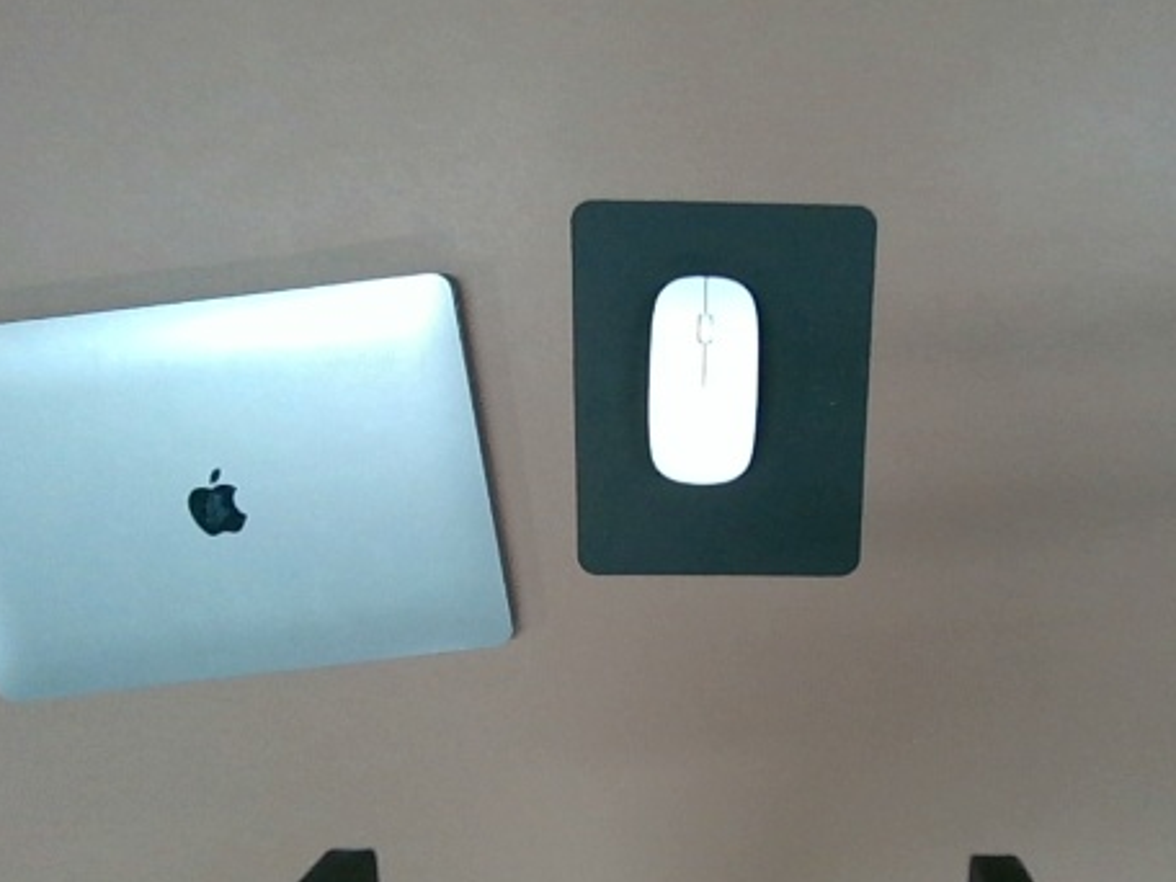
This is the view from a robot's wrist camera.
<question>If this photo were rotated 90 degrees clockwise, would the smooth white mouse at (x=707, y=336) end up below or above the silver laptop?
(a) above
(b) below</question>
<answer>(b) below</answer>
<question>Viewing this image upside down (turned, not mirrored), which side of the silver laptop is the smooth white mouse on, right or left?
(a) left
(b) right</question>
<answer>(a) left</answer>
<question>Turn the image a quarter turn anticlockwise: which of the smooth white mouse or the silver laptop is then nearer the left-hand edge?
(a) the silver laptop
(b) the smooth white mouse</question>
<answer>(b) the smooth white mouse</answer>
